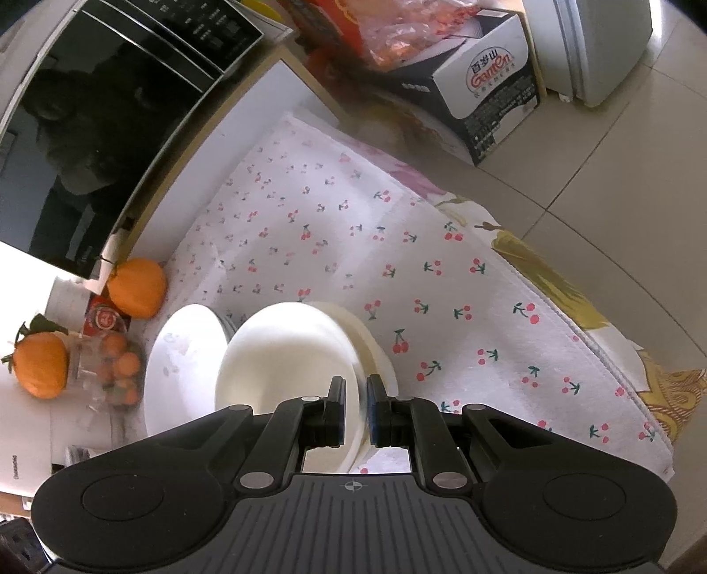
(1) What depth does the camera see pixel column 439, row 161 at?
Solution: 630 mm.
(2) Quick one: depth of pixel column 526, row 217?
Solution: 502 mm.
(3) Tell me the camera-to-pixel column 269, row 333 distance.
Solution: 178 mm.
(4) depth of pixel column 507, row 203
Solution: 528 mm.
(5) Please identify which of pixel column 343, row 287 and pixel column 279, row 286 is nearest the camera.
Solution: Pixel column 343, row 287.
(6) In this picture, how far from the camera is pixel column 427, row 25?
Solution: 369 mm.
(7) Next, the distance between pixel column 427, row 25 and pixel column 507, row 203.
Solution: 341 mm.
